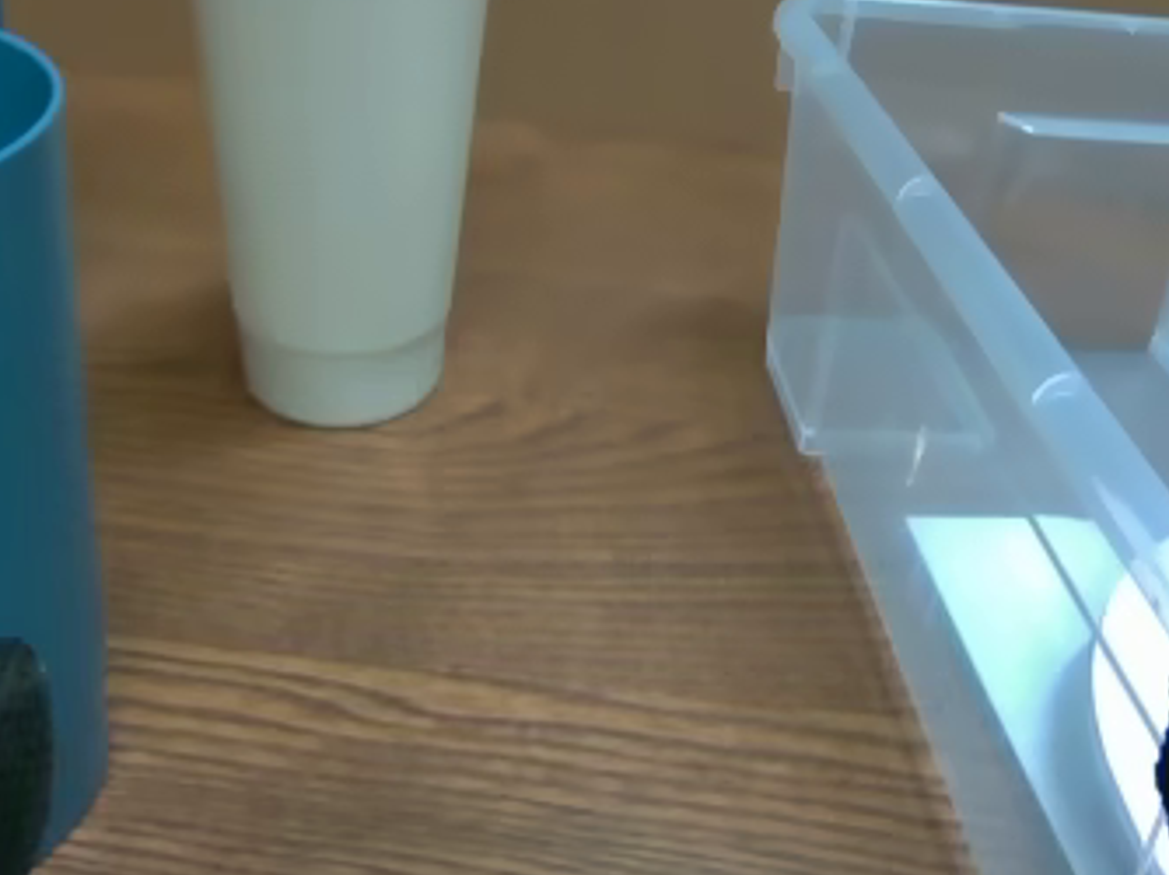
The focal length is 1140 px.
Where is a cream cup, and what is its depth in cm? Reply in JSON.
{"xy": [337, 138], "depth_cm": 31.5}
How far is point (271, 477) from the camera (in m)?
0.356
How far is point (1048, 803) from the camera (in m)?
0.219
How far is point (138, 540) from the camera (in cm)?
32.7
